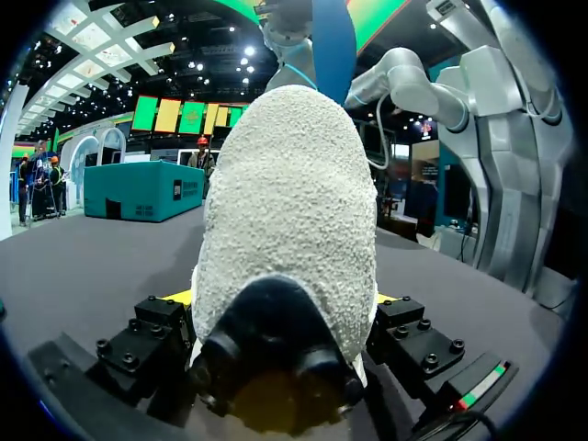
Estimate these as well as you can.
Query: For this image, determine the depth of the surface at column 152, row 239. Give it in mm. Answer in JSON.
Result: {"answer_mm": 265}
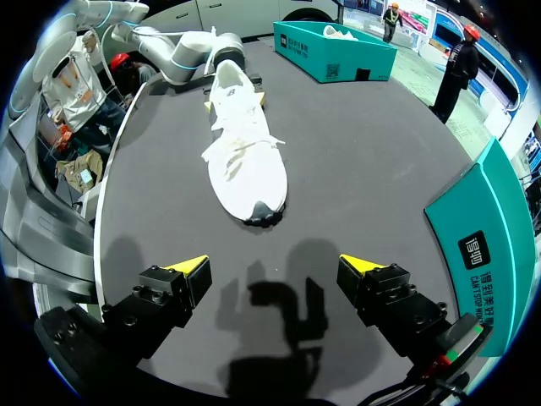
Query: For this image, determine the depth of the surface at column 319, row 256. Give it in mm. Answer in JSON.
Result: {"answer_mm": 215}
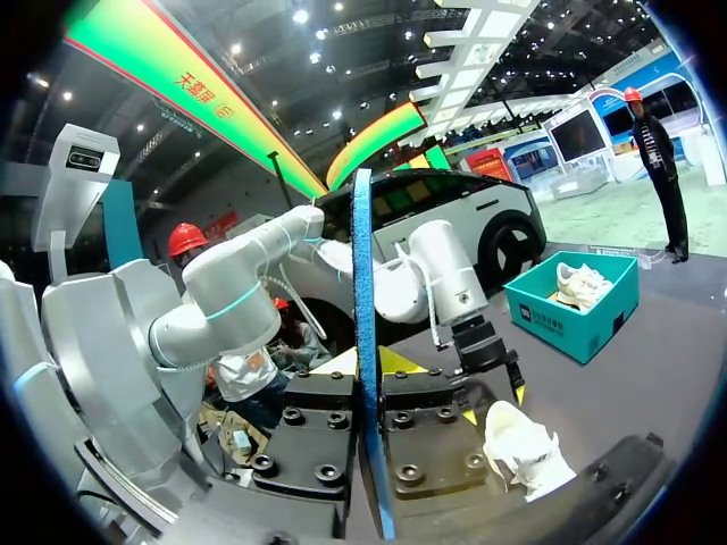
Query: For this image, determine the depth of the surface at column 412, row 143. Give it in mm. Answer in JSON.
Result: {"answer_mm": 6452}
